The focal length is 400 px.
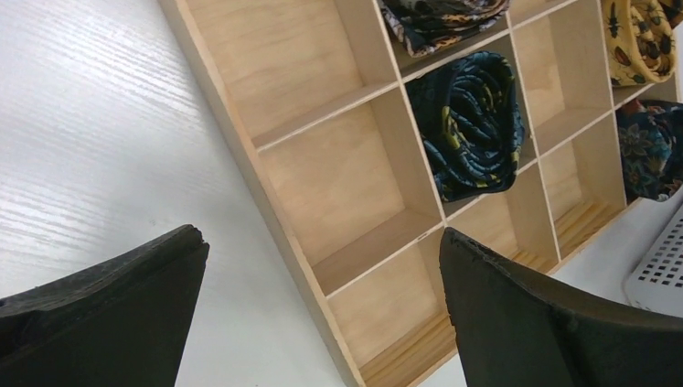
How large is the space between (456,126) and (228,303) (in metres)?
0.209

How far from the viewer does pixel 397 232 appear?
31.1 cm

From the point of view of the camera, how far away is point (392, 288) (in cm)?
35.2

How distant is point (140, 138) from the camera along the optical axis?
242mm

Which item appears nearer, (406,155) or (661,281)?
(406,155)

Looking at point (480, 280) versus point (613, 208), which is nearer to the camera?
point (480, 280)

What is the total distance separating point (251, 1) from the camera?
0.256m

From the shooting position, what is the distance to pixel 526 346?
0.264 ft

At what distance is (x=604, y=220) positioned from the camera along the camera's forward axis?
1.338 feet

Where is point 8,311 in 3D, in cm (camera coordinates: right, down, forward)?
(-5.9, 2.1, 6.8)

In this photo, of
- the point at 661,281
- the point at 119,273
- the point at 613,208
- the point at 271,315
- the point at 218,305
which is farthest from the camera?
the point at 661,281

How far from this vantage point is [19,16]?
20.6cm

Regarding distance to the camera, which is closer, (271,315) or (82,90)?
(82,90)

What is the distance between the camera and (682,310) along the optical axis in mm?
441

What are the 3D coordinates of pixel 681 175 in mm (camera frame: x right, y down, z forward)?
(356, -19, 419)

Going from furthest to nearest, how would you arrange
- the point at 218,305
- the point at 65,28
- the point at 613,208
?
the point at 613,208 > the point at 218,305 > the point at 65,28

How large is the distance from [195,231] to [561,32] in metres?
0.394

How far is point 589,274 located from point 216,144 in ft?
1.527

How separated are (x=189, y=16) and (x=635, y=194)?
437 mm

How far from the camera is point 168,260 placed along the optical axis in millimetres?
116

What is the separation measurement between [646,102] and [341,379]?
0.405 meters

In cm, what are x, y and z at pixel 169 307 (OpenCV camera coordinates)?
(-5.1, 3.4, 11.7)

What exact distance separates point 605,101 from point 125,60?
40.6 centimetres
